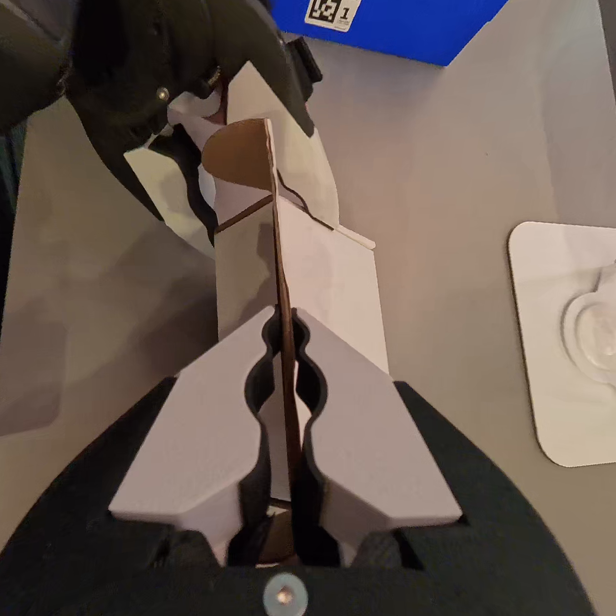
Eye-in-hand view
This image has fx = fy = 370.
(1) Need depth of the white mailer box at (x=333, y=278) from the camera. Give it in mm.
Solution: 210 millimetres
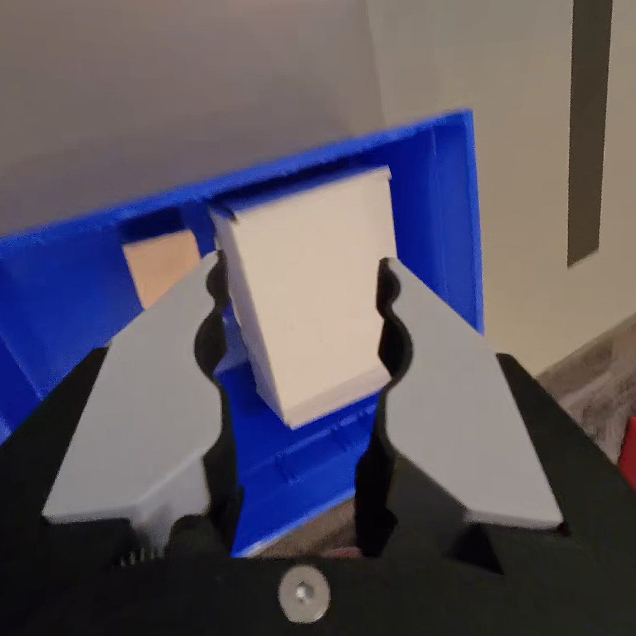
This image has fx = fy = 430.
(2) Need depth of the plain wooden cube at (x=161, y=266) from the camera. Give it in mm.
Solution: 242 millimetres
